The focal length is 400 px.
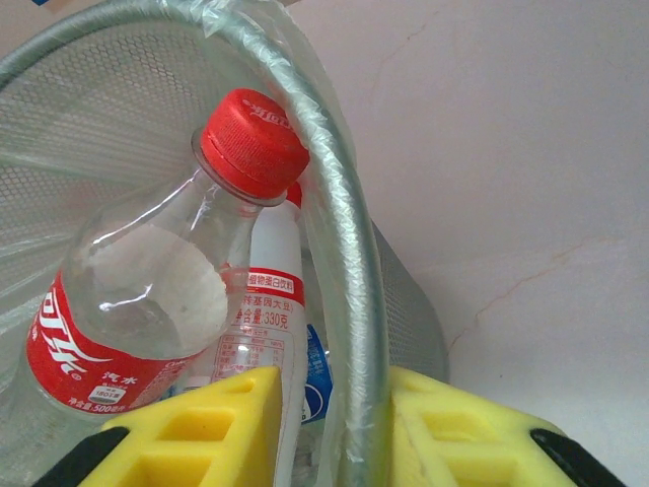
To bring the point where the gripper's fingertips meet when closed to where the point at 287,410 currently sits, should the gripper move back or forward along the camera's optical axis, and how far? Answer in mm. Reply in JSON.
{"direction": "forward", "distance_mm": 70}

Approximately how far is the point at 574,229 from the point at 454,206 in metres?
0.095

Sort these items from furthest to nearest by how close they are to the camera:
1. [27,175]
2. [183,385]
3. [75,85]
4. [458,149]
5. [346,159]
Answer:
[458,149]
[27,175]
[75,85]
[183,385]
[346,159]

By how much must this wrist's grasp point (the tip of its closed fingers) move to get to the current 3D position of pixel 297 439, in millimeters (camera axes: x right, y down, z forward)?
(-12, 49, 72)

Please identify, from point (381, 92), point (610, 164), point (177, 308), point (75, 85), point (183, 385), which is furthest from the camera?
point (381, 92)

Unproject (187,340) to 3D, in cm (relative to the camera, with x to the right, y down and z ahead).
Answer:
(-4.5, 3.2, 13.2)

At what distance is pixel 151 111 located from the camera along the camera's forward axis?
0.195 m

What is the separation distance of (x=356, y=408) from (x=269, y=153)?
0.066 metres

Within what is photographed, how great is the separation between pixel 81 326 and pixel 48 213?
0.135m

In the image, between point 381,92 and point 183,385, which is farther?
point 381,92

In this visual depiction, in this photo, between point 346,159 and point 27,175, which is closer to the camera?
point 346,159

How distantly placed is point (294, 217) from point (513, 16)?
0.329 m

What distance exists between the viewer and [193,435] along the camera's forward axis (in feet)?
0.234

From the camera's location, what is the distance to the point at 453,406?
7.1 centimetres

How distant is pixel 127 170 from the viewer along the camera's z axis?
22.6 centimetres

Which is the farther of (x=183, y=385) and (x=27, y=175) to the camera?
(x=27, y=175)

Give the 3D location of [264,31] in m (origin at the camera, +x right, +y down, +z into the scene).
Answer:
(-0.016, -0.057, 0.106)

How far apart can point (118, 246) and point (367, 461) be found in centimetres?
10.5

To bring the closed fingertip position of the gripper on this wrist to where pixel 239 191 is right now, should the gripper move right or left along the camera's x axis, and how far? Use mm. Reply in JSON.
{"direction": "left", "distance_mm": 24}

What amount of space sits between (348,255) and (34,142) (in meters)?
0.203

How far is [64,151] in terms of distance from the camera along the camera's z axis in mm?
210

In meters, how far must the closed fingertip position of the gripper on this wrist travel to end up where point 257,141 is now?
0.064

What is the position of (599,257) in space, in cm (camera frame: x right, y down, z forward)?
(21.0, 1.0, 29.9)

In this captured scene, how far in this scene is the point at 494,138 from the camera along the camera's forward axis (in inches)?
14.08

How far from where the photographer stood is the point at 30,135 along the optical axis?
0.199m

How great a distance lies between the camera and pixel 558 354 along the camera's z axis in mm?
294

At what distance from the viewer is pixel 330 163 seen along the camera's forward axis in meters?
0.086
